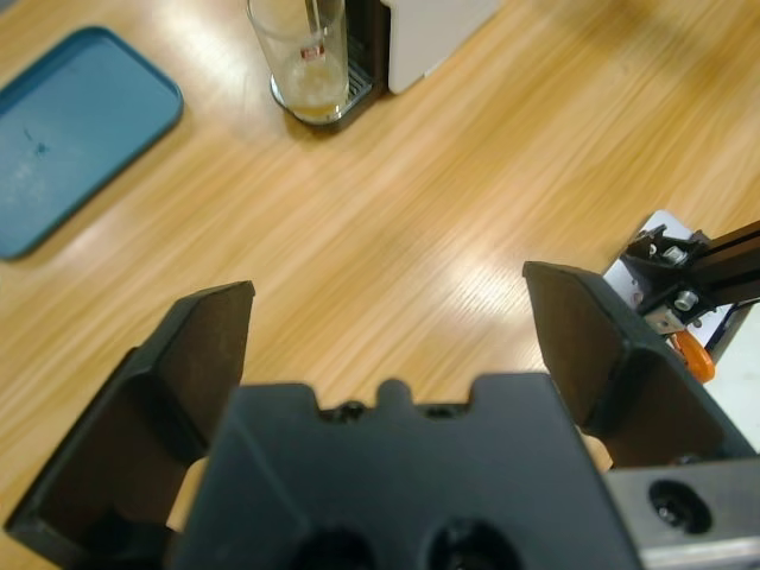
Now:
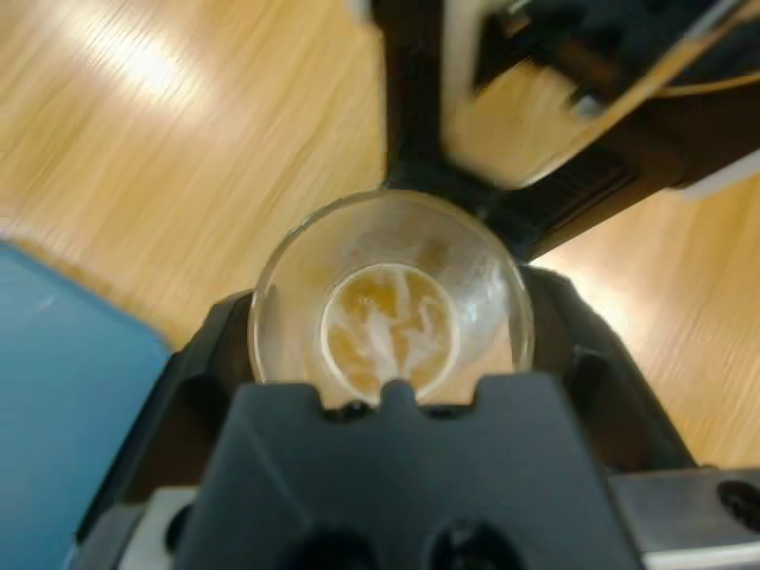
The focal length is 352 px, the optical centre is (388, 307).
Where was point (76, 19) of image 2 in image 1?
out of view
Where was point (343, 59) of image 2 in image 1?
out of view
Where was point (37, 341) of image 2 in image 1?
[117, 85]
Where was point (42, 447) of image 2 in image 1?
[102, 133]
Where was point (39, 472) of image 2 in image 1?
[96, 144]
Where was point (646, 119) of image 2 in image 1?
out of view
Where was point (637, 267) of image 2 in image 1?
[445, 117]
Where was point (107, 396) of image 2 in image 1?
[144, 115]
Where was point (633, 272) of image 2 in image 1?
[442, 119]
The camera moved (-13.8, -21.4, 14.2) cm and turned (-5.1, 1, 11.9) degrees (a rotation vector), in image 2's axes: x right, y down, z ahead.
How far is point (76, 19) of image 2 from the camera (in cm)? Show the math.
Match in image 1: out of view, so can't triangulate
Depth: about 21.0 cm
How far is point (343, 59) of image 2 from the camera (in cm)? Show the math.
Match in image 1: out of view, so can't triangulate
Depth: about 21.3 cm
